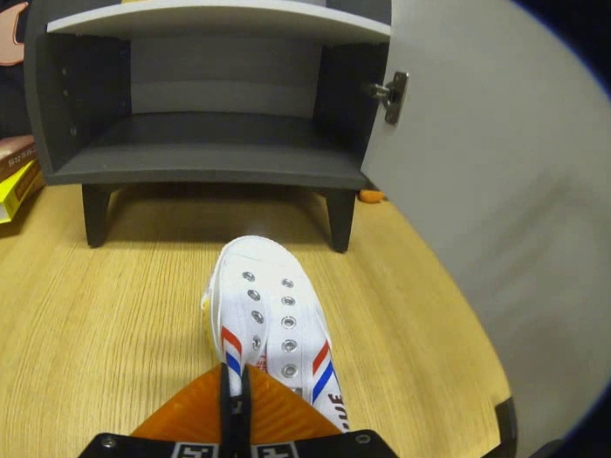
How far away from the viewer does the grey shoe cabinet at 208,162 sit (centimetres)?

~25.7 centimetres

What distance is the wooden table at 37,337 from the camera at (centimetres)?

~16.5 centimetres

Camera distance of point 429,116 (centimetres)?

~19.8 centimetres

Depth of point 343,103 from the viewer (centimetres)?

~37.6 centimetres

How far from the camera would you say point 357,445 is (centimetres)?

~6.1 centimetres

